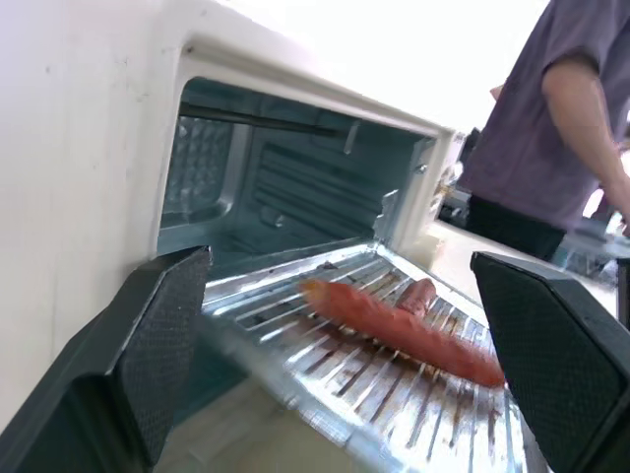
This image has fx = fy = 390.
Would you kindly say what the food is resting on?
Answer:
The food is resting on a metal wire rack over a shiny silver tray.
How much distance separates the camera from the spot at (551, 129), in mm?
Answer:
about 886 mm
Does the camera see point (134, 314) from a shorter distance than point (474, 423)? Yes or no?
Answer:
yes
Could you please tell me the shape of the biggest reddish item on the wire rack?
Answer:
Long and cylindrical
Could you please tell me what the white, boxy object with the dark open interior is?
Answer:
It is a toaster oven.
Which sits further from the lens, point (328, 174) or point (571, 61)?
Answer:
point (571, 61)
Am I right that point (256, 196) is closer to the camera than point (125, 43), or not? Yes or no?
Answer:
no
